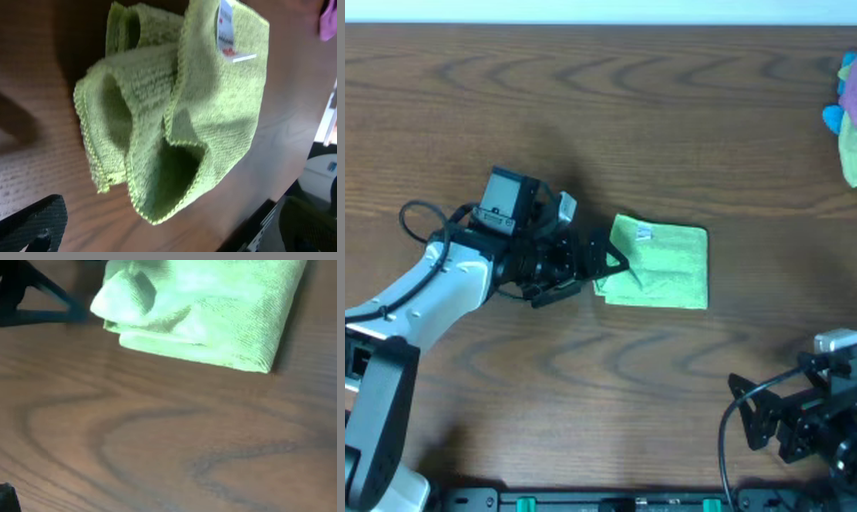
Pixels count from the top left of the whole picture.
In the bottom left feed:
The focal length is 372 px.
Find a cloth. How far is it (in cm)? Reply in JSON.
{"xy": [211, 278], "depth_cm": 28.6}
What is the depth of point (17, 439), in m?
0.342
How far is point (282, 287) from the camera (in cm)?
27.6
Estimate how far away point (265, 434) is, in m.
0.263
